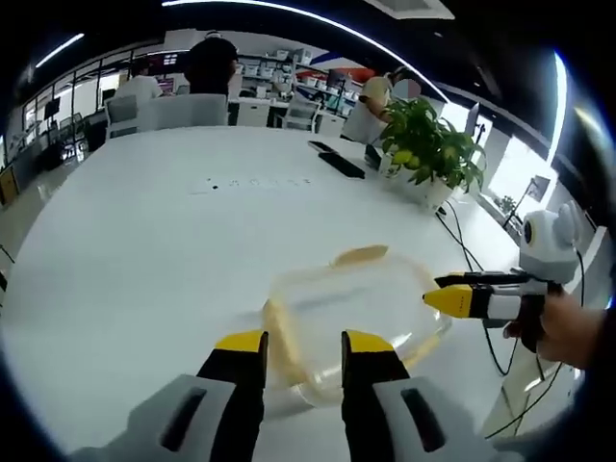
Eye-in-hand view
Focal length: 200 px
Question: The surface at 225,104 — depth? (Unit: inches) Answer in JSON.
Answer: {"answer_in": 30.6}

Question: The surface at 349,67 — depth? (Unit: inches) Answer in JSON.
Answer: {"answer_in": 156.9}

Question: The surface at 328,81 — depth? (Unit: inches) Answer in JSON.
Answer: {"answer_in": 126.3}

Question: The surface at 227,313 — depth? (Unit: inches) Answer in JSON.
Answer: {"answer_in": 7.4}

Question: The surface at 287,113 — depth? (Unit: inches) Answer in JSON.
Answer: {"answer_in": 98.5}

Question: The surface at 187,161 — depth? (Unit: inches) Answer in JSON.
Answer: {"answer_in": 16.4}

